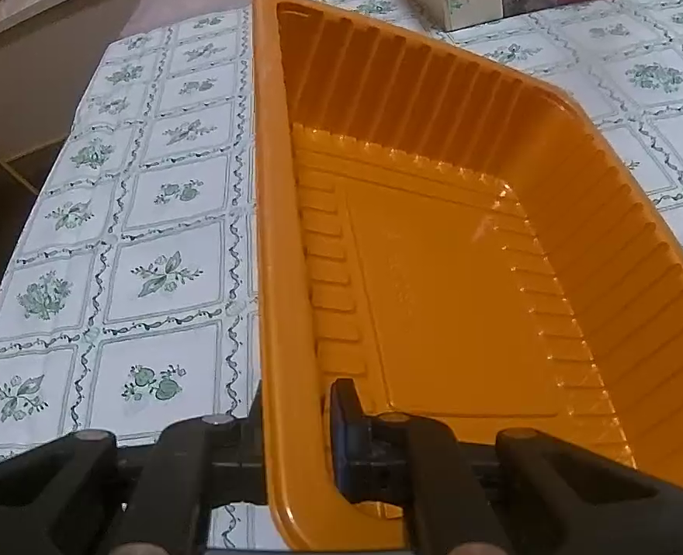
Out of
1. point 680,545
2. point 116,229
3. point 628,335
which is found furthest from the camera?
point 116,229

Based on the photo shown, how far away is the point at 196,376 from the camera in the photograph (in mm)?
313

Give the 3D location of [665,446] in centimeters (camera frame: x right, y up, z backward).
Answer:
(13.5, -7.1, -20.5)

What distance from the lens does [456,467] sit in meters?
0.085

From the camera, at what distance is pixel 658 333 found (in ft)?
0.730

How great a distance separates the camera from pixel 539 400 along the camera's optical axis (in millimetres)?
227

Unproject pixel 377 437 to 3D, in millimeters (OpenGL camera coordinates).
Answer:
(7, -30, -104)

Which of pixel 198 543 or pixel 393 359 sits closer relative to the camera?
pixel 198 543

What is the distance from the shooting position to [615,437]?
22.4 centimetres

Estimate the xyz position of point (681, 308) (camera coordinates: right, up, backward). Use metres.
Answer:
(0.144, -0.015, -0.214)

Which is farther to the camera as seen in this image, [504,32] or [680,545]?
[504,32]

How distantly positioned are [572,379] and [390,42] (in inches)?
7.40

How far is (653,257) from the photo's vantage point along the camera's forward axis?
23.3 cm

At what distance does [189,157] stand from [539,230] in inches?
11.30

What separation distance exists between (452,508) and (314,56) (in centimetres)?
24.9

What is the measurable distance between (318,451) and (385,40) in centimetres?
23.0

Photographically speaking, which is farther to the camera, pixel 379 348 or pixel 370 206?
pixel 370 206

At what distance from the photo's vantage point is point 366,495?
99 mm

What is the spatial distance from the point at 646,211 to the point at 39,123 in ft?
5.335

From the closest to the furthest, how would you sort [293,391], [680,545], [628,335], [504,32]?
1. [680,545]
2. [293,391]
3. [628,335]
4. [504,32]

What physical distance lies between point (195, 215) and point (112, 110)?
0.744ft

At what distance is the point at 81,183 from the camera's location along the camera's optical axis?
46.0 cm

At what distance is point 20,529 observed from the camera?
0.193ft
